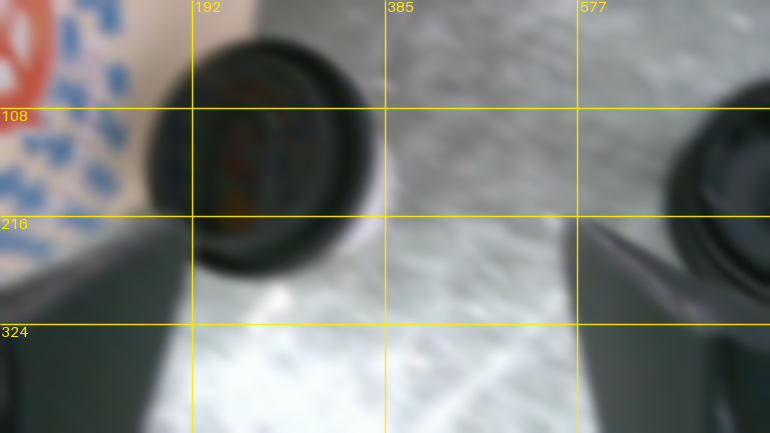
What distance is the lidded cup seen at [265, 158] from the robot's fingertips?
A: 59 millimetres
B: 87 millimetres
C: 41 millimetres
B
